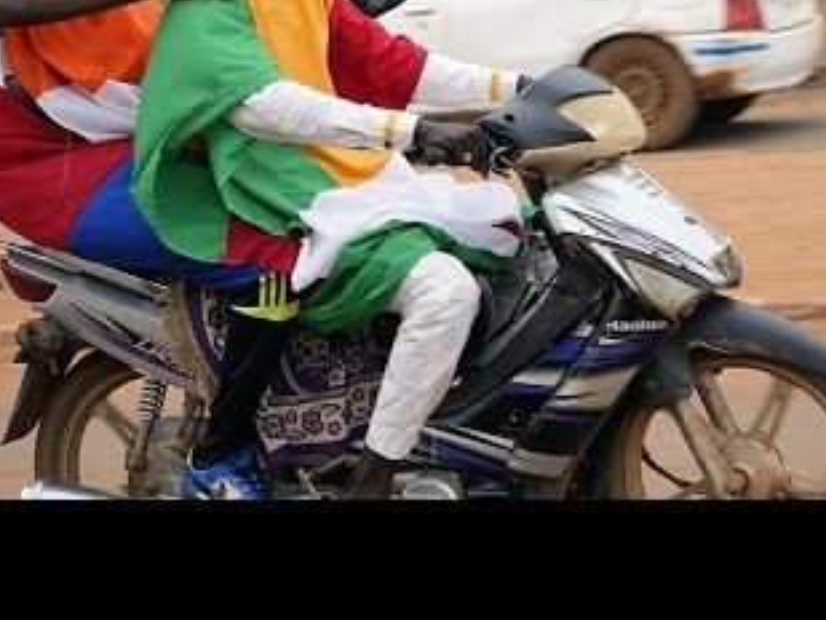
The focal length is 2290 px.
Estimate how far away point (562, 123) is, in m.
5.148
